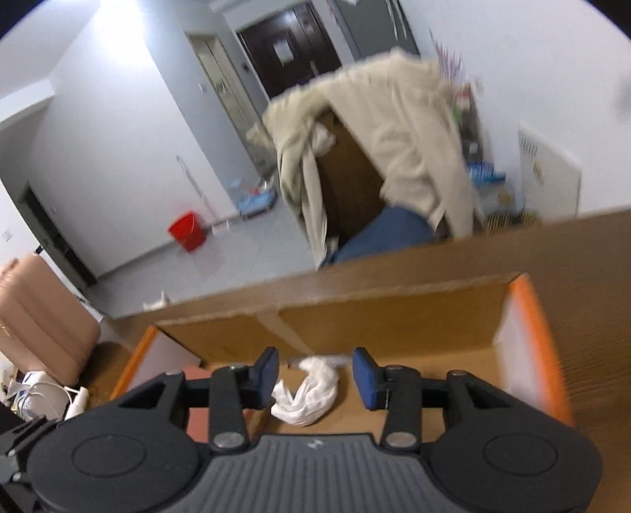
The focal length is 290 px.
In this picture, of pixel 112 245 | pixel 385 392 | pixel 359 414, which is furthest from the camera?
pixel 112 245

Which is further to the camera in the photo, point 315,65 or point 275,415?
point 315,65

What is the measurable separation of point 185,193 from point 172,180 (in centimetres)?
18.6

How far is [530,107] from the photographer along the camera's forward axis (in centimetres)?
66.2

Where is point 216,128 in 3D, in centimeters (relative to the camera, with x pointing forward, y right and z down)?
(244.9, -98.5, -152.0)

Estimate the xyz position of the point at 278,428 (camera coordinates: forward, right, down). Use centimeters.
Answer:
(21.4, -3.2, 11.5)

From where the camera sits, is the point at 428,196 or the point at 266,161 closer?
the point at 428,196

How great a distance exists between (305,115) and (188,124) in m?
1.94

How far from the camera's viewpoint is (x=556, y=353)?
0.16m

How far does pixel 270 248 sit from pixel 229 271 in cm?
34.4

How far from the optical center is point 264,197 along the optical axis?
2.56 metres

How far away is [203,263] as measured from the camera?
2349 mm

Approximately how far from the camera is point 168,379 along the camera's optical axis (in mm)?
86

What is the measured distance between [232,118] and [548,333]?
11.491ft

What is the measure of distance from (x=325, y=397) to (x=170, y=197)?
2891 mm

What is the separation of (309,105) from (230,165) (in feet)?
7.30

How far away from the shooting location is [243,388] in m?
0.10

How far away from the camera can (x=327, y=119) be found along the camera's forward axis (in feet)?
2.27

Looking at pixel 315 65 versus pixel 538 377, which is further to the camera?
pixel 315 65

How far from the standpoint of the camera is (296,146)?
0.71 metres

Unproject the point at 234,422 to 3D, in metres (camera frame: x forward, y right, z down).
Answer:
(0.063, -0.020, 0.033)

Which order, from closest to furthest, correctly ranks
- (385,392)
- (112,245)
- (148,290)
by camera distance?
(385,392) → (148,290) → (112,245)

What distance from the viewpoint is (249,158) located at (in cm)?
300.2
